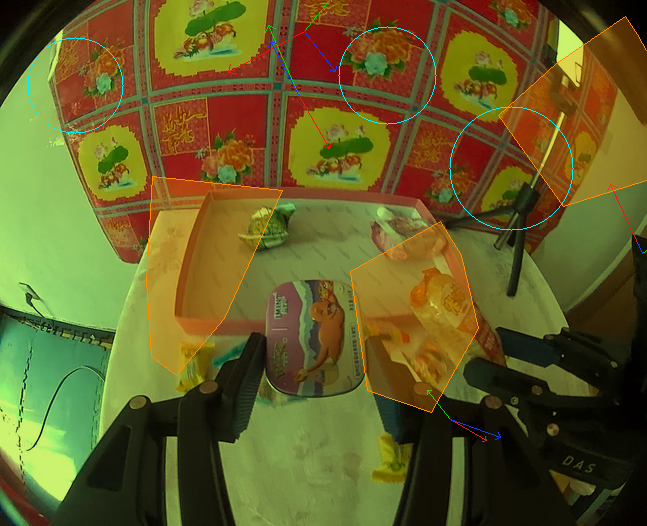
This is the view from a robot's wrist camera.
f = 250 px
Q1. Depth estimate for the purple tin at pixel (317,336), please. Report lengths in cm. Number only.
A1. 11.3

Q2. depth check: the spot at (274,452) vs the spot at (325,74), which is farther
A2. spot at (325,74)

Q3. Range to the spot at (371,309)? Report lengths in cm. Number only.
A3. 23.2

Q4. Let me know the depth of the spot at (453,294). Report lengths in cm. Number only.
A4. 13.2

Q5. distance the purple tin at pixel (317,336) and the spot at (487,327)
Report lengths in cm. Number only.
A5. 10.6

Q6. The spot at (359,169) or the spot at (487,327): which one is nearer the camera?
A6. spot at (487,327)

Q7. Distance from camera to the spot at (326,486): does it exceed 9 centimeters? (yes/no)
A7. Yes.

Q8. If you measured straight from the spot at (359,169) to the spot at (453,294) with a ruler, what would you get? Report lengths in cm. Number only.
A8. 20.3

